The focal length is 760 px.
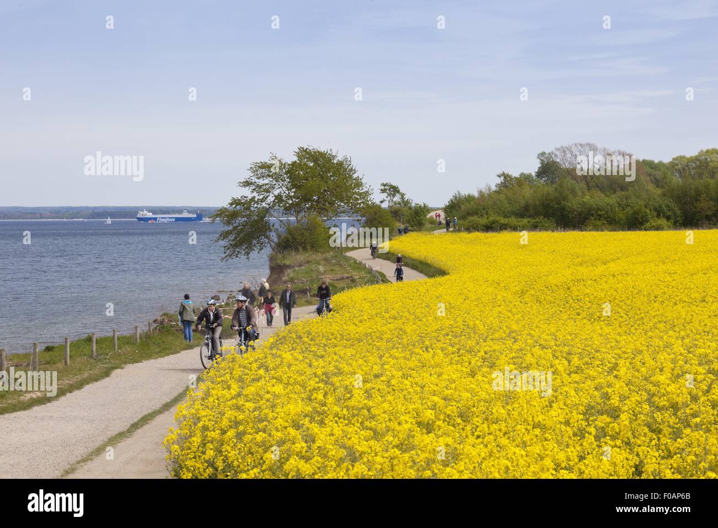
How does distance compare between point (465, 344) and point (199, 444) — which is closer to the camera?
point (199, 444)

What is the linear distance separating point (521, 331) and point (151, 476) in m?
11.7

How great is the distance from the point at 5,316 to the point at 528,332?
41.1m

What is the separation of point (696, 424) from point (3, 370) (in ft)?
53.4

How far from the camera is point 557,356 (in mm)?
16531

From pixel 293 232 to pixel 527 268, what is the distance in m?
31.3

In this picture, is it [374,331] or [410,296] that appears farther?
[410,296]

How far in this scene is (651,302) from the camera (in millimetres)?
24953

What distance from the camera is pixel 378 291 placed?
3297 centimetres

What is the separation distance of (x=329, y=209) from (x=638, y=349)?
6308cm

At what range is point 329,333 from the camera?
2091 centimetres

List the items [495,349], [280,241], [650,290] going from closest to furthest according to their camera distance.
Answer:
[495,349] < [650,290] < [280,241]

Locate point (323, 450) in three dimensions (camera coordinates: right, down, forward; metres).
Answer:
(-0.46, 2.43, 9.88)

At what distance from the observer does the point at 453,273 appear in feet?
139

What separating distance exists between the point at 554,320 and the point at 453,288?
9.16m

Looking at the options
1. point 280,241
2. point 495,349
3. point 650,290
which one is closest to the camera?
point 495,349

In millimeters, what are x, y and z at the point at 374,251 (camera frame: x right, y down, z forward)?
(1277, -1008, 61594)

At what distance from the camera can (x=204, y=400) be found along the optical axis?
1293 cm

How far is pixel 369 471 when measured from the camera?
915 cm

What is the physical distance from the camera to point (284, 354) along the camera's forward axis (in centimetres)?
1653

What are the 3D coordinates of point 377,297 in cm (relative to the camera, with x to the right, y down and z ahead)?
(74, 136, 3036)

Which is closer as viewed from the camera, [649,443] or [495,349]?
[649,443]

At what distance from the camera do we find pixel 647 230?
67.4 meters
